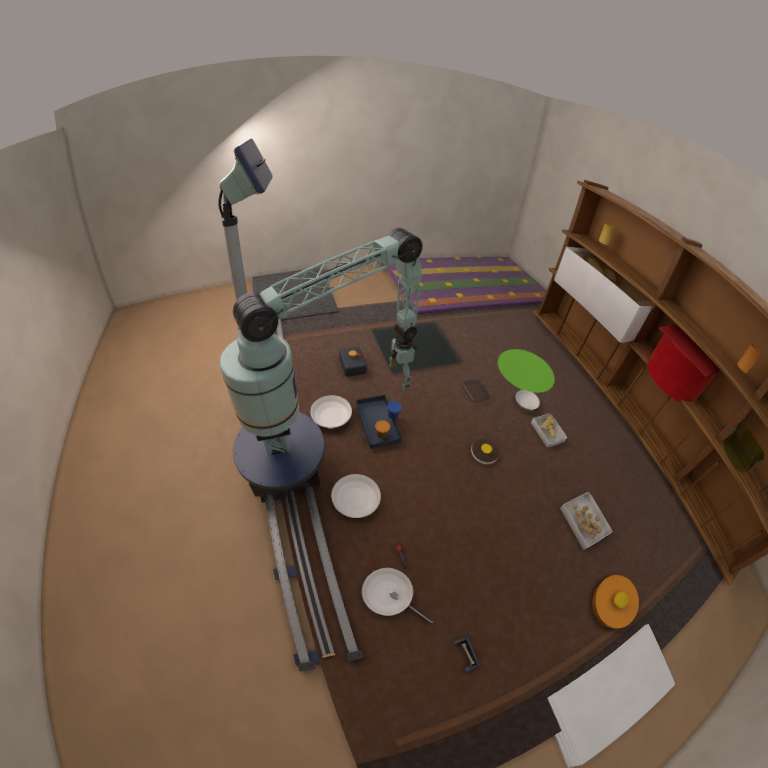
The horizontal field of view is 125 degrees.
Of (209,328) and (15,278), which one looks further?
(209,328)

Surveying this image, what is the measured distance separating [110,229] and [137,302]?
2.859 ft

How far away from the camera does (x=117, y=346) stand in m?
2.537

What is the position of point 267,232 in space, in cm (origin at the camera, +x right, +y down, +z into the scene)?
(-112.9, -146.8, 306.1)

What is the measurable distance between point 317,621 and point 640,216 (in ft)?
10.282

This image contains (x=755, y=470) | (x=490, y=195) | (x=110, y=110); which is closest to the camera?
(x=755, y=470)

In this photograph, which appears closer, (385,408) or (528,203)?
(385,408)

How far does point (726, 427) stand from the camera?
148.1 cm

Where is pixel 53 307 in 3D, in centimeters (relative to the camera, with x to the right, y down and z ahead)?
(-254.3, -58.9, 180.5)

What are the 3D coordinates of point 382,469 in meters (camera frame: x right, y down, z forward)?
(-0.009, 0.492, 1.980)

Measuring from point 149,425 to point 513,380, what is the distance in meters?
2.273

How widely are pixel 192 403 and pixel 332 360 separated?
42.23 inches

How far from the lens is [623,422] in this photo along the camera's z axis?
2369mm

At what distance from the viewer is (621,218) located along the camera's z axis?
2201 mm

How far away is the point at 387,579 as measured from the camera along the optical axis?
60.15 inches

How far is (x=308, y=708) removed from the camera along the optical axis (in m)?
1.058

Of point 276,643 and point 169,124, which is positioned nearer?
point 276,643

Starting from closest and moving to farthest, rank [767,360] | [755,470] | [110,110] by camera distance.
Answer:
[767,360]
[755,470]
[110,110]

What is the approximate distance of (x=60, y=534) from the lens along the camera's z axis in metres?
1.364

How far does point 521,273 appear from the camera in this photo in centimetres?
386.1

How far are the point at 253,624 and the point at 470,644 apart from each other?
3.362ft

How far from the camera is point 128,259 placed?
266.6cm

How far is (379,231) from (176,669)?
390.0cm
